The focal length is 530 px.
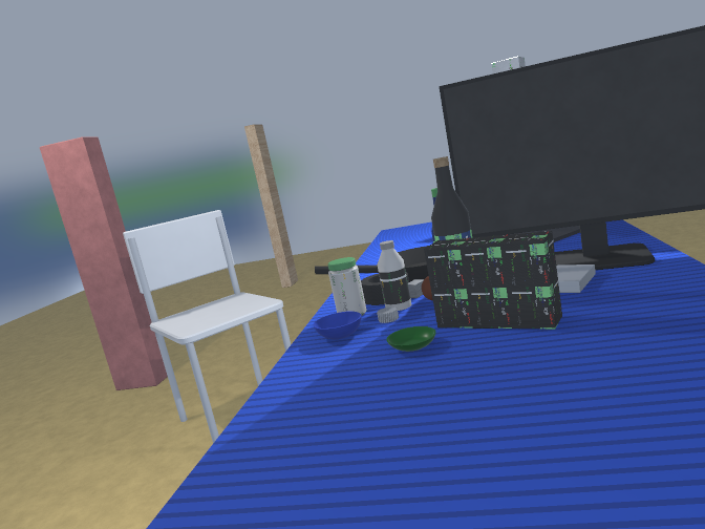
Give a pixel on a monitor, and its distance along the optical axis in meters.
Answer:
(601, 140), 1.142 meters

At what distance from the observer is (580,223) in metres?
1.200

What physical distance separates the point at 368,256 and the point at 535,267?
957 mm

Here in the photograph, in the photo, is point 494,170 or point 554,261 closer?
point 554,261

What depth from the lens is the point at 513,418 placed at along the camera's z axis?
0.639m

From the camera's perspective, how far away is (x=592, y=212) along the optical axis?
118.6 cm

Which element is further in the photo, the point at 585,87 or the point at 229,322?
the point at 229,322

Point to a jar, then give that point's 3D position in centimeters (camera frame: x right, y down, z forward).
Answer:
(346, 286), at (-1.2, 4.6, 113.1)

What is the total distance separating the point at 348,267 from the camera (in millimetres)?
1129

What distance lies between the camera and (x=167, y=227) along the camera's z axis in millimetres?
2280

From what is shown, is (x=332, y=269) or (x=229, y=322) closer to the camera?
(x=332, y=269)

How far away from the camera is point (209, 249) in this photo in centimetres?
239.2

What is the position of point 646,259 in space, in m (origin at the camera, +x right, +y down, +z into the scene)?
(0.620, -0.010, 1.106)

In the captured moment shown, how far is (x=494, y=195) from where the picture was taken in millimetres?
1248

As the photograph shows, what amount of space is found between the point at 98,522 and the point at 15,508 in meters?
0.426

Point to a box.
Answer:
(495, 281)

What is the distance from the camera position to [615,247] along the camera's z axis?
1251 millimetres

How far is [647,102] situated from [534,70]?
0.792 ft

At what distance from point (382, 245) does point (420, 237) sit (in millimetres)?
828

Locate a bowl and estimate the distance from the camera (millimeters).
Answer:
(338,321), 1100 millimeters

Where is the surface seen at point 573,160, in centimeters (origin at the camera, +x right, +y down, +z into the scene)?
(49.0, -23.2, 117.1)
